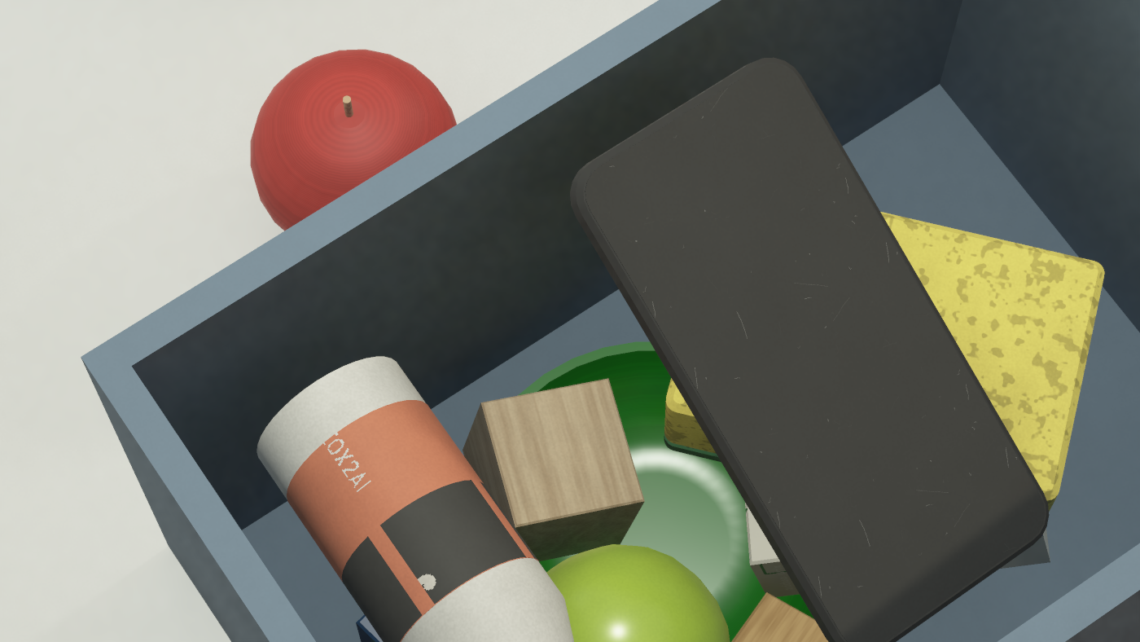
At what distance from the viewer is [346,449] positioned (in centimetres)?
73.4

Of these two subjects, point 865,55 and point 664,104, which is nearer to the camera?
point 664,104

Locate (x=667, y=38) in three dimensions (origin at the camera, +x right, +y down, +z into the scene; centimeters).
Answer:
(2.6, -7.5, 76.8)

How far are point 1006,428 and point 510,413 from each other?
0.495ft

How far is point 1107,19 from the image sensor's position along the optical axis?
0.81m

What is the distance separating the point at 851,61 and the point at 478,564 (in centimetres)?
23.3

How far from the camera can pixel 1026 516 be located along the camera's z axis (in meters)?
0.76

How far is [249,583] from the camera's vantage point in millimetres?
711

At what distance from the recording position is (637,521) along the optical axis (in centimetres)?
88.7

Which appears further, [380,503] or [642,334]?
[642,334]

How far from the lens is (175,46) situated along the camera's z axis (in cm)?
95.2

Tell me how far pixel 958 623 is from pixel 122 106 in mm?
318

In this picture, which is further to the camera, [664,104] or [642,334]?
[642,334]

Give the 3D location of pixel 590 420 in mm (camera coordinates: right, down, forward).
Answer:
(6, 29, 838)

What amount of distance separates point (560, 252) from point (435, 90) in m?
0.08

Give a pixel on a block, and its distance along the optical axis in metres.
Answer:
(558, 467), 0.830 metres

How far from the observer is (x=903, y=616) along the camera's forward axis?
74.8 centimetres

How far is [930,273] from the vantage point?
2.592 ft
